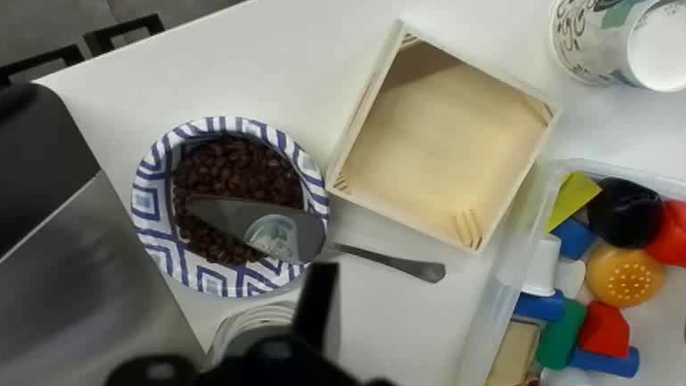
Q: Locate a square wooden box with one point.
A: (442,142)
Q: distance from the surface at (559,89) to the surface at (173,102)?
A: About 0.307 m
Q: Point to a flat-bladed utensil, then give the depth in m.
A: (279,231), 0.534 m
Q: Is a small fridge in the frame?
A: No
